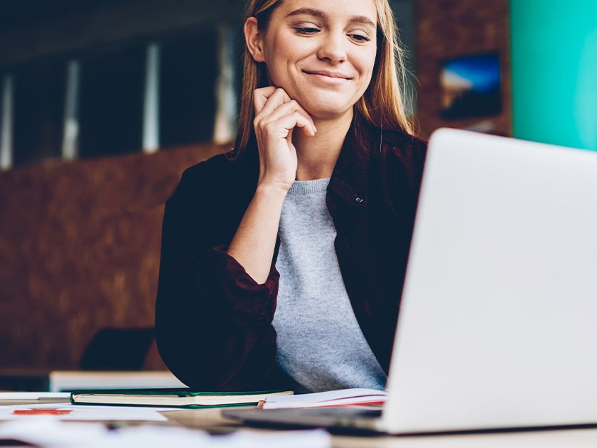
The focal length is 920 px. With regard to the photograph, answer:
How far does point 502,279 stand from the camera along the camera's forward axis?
80cm

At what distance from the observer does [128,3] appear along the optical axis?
748 centimetres

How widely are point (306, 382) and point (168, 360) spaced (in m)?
0.23

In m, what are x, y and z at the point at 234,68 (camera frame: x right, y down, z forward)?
(-0.51, -1.22, 7.20)

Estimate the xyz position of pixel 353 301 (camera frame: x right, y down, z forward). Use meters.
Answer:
(0.09, 0.12, 1.46)

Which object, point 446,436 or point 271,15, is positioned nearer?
point 446,436

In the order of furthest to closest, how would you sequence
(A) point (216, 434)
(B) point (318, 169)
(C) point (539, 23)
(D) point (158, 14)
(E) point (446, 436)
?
(D) point (158, 14), (C) point (539, 23), (B) point (318, 169), (E) point (446, 436), (A) point (216, 434)

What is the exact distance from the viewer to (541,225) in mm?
818

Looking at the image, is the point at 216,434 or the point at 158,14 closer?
the point at 216,434

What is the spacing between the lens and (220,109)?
723 centimetres

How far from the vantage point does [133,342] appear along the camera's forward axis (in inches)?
216

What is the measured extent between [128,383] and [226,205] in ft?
8.03

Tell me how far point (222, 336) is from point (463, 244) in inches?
27.0

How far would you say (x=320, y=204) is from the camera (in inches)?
61.6

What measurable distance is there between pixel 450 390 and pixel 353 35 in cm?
92

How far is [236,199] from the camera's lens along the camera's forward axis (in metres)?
1.63

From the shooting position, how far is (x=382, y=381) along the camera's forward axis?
1.46 meters

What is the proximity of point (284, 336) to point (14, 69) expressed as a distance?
7511 millimetres

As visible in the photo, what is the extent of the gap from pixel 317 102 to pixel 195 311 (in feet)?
1.39

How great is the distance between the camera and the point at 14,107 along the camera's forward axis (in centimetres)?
841

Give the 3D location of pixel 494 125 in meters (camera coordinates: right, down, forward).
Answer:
(1.18, -0.60, 5.61)

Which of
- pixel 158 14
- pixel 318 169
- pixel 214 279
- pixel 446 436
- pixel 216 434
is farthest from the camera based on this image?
pixel 158 14

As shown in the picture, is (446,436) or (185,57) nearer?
(446,436)
